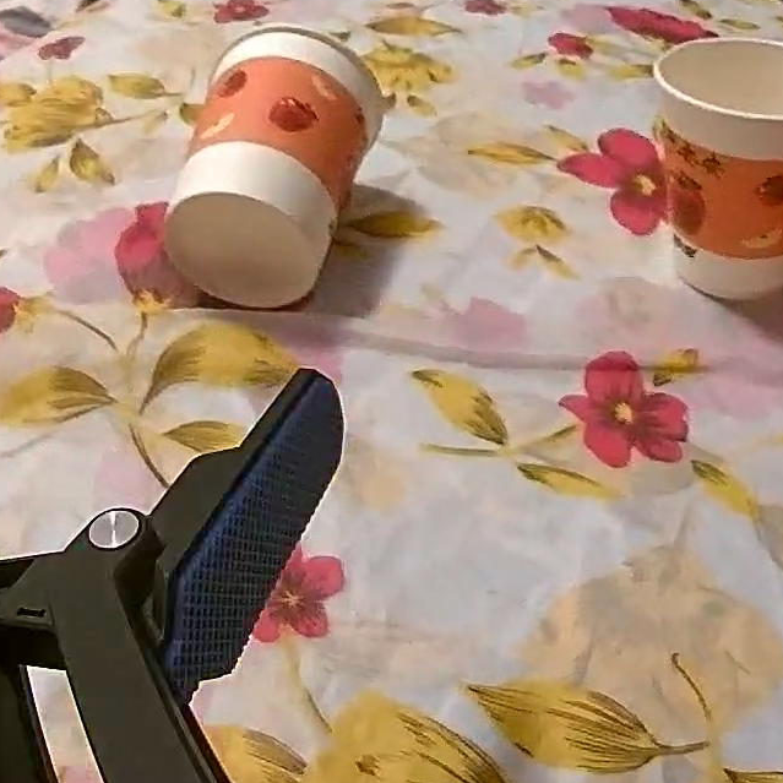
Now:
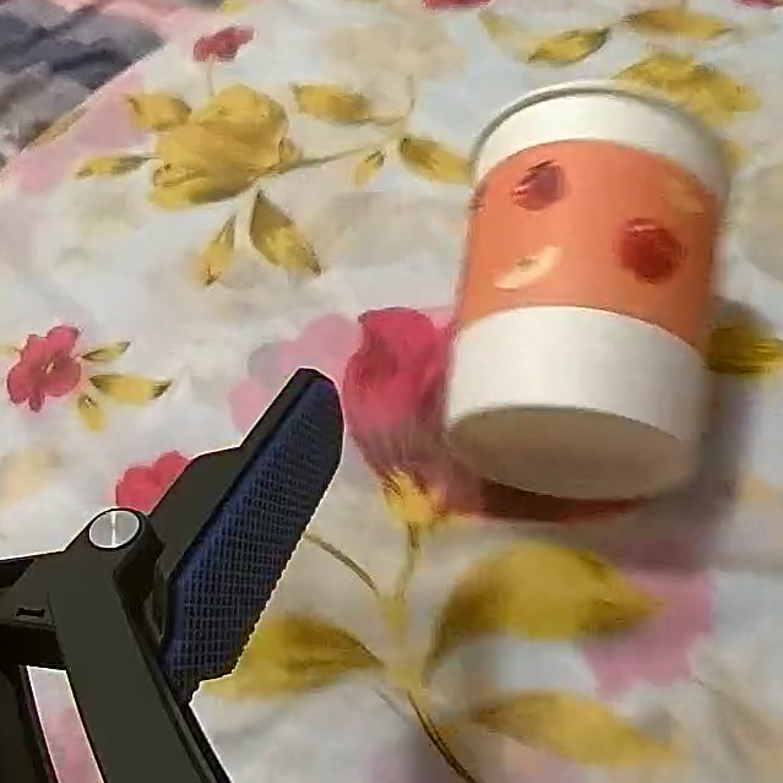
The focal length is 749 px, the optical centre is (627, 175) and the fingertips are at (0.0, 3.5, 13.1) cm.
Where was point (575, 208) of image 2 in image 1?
[249, 93]
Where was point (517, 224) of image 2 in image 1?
[215, 107]
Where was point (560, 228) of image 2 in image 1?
[237, 104]
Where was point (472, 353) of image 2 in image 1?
[179, 180]
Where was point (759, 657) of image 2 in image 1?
[372, 407]
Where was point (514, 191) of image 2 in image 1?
[217, 90]
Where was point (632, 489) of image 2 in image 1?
[292, 293]
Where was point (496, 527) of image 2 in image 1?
[199, 313]
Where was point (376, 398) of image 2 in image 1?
[138, 250]
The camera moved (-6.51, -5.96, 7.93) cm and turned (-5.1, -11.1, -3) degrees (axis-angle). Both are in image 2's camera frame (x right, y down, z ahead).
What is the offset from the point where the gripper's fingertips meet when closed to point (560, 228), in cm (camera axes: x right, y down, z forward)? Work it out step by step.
In image 1: (237, 104)
Lens distortion: significant, but it mostly cancels in the depth
With the camera's turn undone = (237, 104) rotated by (5.1, 11.1, 3) degrees = (408, 28)
Parallax in y = 28 - 228 = -200 px
Pixels from centre = 28 - 175 = -147 px
Depth = (focal length * move down - pixels from centre * move ahead) / parallax = (749 * (-5.96) - (-147) * 7.93) / (-200) = (-4464.04 - (-1165.71)) / (-200) = -3298.33 / (-200) = 16.5 cm
Right of the camera = (x - centre x) * depth / focal length = (560 - 627) * 16.5 / 749 = -1.5 cm
Down from the camera = (y - centre y) * depth / focal length = (228 - 175) * 16.5 / 749 = 1.2 cm
From the fingertips = (right, down, depth) - fingertips = (-1.5, 1.2, 16.5) - (0.0, 3.5, 13.1) = (-1.5, -2.3, 3.4) cm
Between the fingers? no
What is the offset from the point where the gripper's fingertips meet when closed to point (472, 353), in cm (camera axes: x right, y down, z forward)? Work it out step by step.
In image 1: (179, 180)
Lens distortion: significant, but it mostly cancels in the depth
With the camera's turn undone = (179, 180) rotated by (5.1, 11.1, 3) degrees = (358, 98)
Parallax in y = 98 - 353 = -255 px
Pixels from centre = 98 - 175 = -77 px
Depth = (focal length * move down - pixels from centre * move ahead) / parallax = (749 * (-5.96) - (-77) * 7.93) / (-255) = (-4464.04 - (-610.61)) / (-255) = -3853.43 / (-255) = 15.1 cm
Right of the camera = (x - centre x) * depth / focal length = (472 - 627) * 15.1 / 749 = -3.1 cm
Down from the camera = (y - centre y) * depth / focal length = (353 - 175) * 15.1 / 749 = 3.6 cm
From the fingertips = (right, down, depth) - fingertips = (-3.1, 3.6, 15.1) - (0.0, 3.5, 13.1) = (-3.1, 0.1, 2.0) cm
Between the fingers? no
